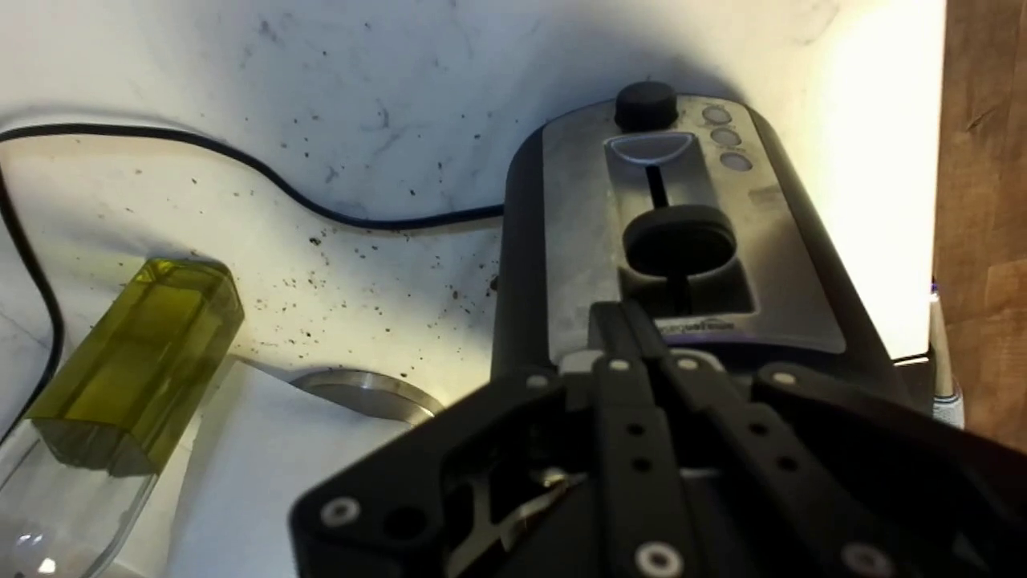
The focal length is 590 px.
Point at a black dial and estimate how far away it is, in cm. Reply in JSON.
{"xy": [646, 106], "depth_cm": 26.6}
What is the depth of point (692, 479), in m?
0.096
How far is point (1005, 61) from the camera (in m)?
1.201
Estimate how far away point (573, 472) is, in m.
0.126
